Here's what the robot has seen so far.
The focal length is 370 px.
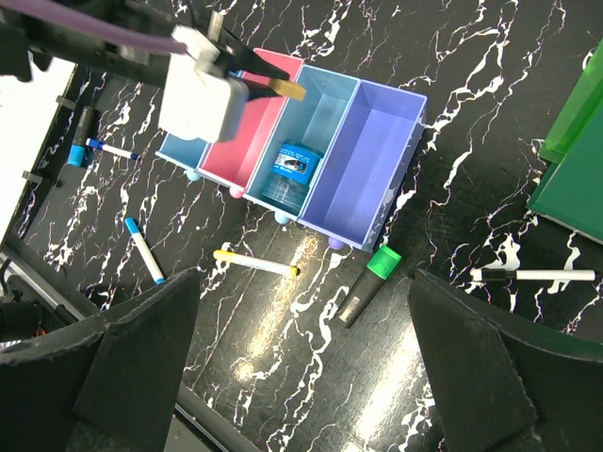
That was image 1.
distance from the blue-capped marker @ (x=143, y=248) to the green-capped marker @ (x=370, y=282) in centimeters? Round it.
35 cm
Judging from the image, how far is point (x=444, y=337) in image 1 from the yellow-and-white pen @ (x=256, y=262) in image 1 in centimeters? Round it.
39 cm
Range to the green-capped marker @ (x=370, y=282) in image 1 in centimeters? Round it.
42 cm
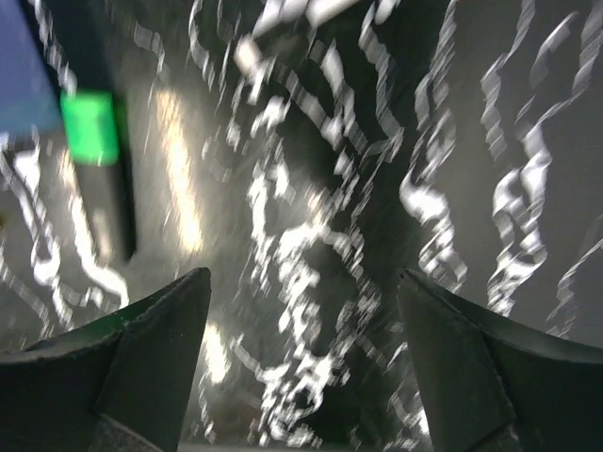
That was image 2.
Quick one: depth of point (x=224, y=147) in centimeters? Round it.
21 cm
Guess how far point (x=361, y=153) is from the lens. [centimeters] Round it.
21 cm
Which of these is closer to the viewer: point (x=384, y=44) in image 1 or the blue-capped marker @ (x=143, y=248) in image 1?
point (x=384, y=44) in image 1
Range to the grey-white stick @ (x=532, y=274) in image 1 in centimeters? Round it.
37 cm
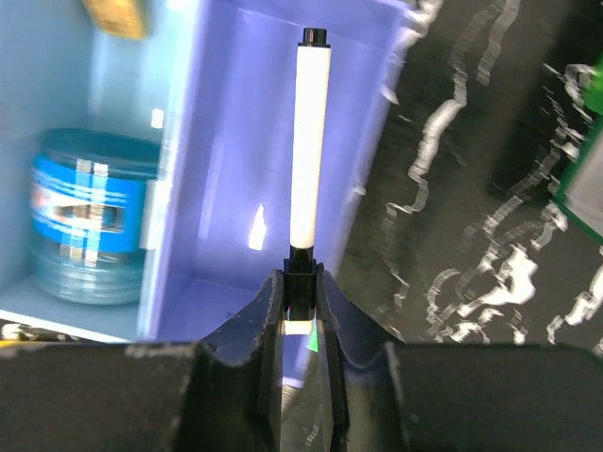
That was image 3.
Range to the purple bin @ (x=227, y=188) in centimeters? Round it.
22 cm
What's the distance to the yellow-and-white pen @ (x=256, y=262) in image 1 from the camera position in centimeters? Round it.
49 cm
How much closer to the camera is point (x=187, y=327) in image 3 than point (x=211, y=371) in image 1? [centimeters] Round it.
31 cm
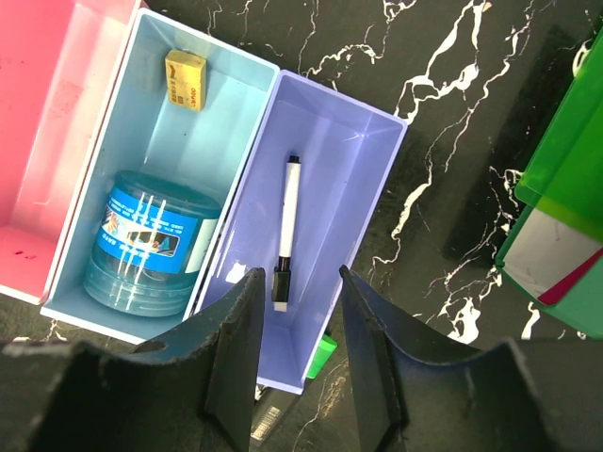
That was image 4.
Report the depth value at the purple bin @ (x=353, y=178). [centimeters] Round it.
26 cm
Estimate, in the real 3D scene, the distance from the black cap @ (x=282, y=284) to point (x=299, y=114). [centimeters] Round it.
12 cm
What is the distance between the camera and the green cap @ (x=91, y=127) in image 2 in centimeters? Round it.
20 cm
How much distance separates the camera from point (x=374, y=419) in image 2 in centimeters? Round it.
31 cm
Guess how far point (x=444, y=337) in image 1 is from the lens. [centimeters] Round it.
11 cm
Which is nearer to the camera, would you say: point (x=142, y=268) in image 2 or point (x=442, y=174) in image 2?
point (x=442, y=174) in image 2
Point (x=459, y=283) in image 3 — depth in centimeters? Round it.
24 cm
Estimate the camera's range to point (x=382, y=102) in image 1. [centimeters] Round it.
42 cm
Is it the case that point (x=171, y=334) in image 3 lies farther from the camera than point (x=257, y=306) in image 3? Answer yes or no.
yes
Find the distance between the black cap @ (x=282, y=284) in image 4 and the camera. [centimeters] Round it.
27 cm
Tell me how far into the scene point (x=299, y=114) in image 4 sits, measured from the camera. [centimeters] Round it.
26 cm
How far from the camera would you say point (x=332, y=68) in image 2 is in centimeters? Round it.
19 cm
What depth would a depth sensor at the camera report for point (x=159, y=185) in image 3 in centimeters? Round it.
17 cm
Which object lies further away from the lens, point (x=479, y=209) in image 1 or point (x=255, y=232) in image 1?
point (x=255, y=232) in image 1
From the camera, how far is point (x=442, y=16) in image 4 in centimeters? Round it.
26 cm
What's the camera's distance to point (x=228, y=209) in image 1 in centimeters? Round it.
52 cm
